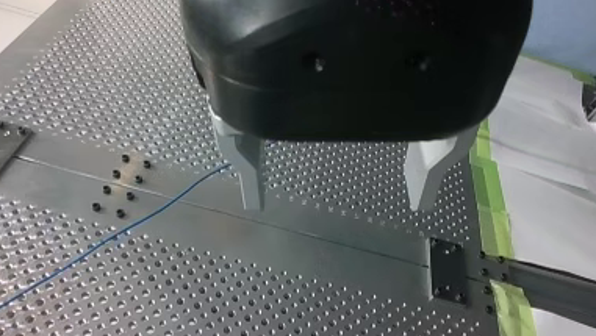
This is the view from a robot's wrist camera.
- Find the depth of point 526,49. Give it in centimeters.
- 127.9 cm
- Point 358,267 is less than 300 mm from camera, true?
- No
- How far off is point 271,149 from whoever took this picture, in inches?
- 29.2 in
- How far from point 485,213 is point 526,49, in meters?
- 0.723 m
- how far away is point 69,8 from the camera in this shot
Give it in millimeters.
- 867 mm
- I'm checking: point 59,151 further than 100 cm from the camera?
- No
